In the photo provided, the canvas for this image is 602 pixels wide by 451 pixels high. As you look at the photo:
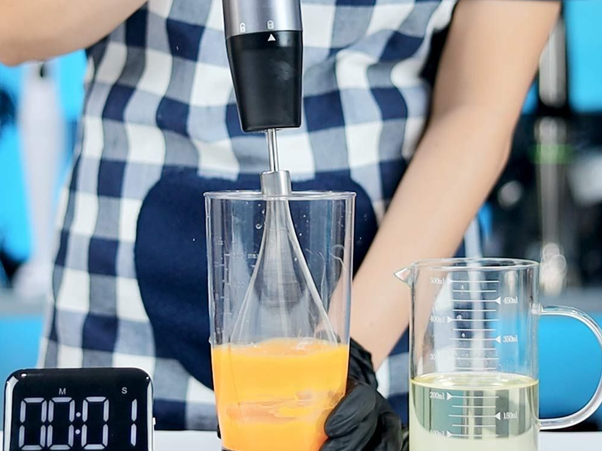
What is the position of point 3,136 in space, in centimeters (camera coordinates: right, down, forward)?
(-59, -18, 231)

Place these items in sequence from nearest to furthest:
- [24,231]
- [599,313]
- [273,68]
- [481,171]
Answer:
1. [273,68]
2. [481,171]
3. [599,313]
4. [24,231]

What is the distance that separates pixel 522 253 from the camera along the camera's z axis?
7.00 ft

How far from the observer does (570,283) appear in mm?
2069

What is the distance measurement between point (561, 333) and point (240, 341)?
133cm

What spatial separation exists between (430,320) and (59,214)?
0.60m

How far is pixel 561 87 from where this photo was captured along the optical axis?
2051 mm

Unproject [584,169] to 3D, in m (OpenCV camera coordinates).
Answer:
(0.53, -0.10, 2.16)

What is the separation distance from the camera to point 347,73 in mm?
1126

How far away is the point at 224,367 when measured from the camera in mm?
711

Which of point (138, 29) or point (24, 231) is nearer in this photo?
point (138, 29)

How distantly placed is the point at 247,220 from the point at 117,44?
0.48 meters

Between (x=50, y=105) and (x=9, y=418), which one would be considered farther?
(x=50, y=105)

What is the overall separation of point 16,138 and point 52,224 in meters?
0.37

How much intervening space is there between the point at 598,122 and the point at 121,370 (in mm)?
1687

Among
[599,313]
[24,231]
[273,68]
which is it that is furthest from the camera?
[24,231]

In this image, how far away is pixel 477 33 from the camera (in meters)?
1.14

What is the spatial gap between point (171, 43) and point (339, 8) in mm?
164

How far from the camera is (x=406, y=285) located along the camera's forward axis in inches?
39.6

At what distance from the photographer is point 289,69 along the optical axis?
0.67 m

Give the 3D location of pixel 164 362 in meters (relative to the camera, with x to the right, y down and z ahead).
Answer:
(-0.13, 0.13, 1.11)

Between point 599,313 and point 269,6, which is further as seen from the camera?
point 599,313

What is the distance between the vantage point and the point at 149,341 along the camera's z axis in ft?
3.66
